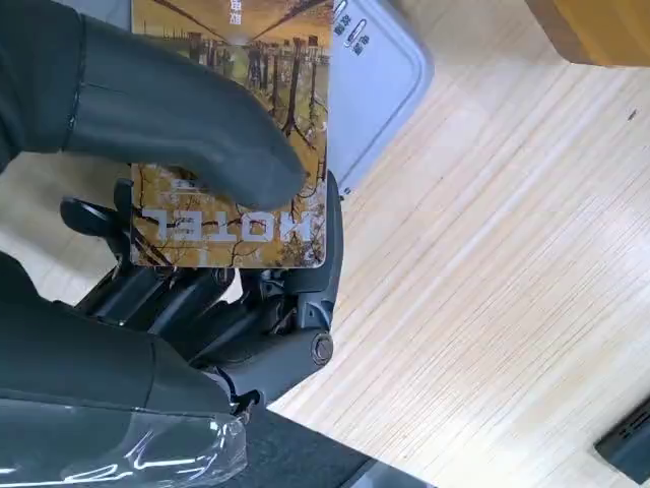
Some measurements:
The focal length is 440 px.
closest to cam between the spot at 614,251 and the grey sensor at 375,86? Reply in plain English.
The grey sensor at 375,86 is the nearer one.
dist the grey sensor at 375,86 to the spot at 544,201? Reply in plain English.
Estimated: 4 inches.
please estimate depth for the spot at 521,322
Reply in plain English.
Around 10 inches.
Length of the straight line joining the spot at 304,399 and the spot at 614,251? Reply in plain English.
Close to 7 inches.
